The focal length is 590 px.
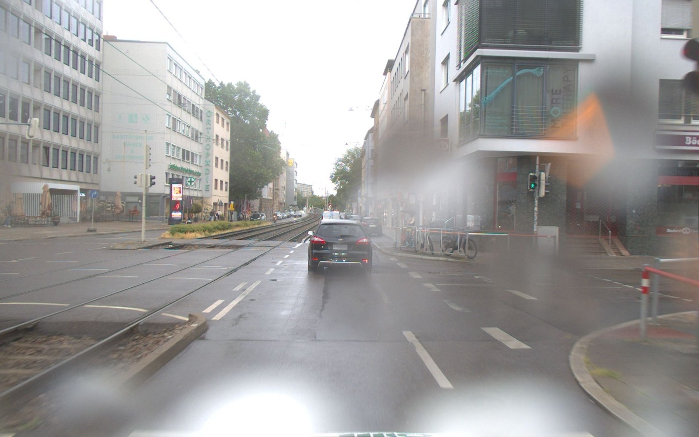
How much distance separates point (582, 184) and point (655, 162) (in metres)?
3.24

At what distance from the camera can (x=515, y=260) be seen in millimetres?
21455

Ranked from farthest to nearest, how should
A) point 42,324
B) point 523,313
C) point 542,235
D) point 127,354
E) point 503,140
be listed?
point 503,140 > point 542,235 > point 523,313 > point 42,324 > point 127,354

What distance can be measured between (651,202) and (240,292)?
1805cm

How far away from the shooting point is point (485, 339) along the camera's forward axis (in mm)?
7575

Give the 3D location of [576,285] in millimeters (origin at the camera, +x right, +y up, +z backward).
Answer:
(5434, -1655, -14415)

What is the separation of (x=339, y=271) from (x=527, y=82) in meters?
11.8

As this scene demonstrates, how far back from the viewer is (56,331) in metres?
8.34

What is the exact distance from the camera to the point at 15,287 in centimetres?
1208

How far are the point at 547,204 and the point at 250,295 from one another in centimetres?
1516

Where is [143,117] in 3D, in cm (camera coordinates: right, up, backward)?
(-2442, 1067, -6788)

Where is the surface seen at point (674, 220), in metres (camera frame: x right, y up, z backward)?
(12.91, -0.22, -23.80)

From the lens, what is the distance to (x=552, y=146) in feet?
73.4

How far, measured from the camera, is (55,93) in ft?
184

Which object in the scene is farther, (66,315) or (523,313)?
(523,313)

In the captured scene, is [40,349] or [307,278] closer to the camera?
[40,349]

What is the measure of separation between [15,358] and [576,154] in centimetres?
2091

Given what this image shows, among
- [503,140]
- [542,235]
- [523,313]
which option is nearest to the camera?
[523,313]

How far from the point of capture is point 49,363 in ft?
22.6

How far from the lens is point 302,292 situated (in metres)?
12.3

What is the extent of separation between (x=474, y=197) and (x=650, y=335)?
68.8 feet

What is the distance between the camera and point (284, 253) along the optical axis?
24149 millimetres

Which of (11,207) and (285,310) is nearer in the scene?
(285,310)
